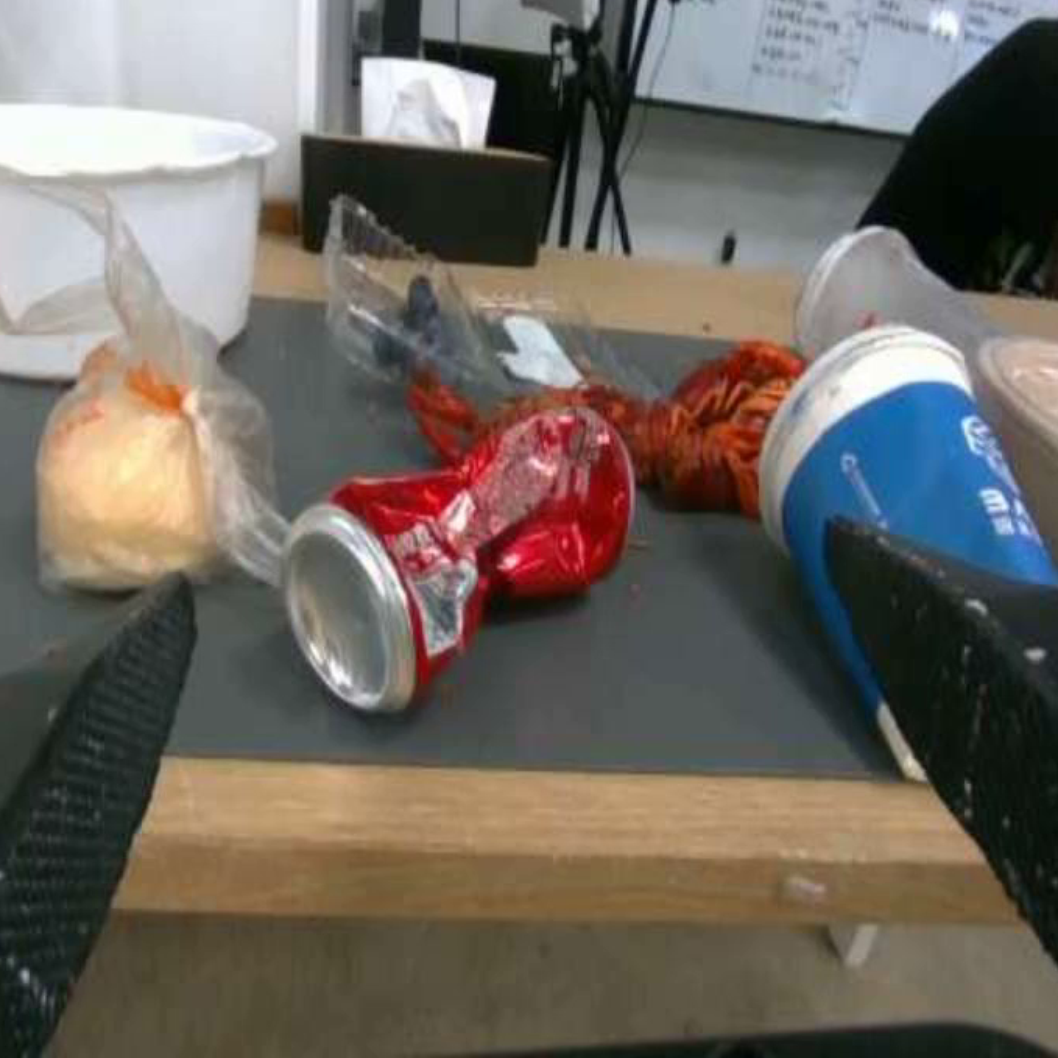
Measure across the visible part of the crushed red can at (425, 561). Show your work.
Real size ≈ 13.1 cm
Edges: (301, 646), (615, 434)
Size in the image = √((615 - 301)² + (646 - 434)²) = 379 px
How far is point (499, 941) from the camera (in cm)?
114.4
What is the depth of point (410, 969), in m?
1.105
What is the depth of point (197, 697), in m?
0.249
